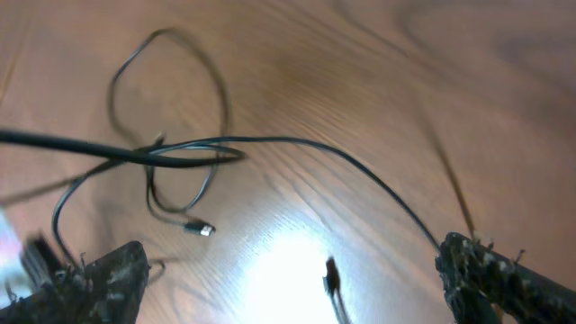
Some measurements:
### The spot at [64, 30] is less than 1200 mm from camera, true?
Yep

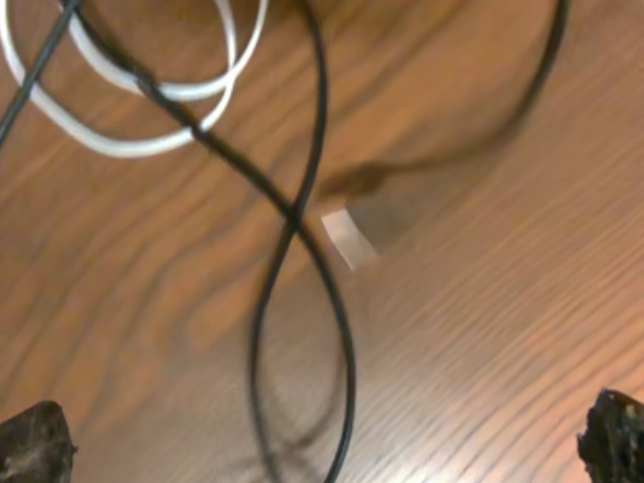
### The spot at [628, 144] is less than 570 mm from camera, true?
Yep

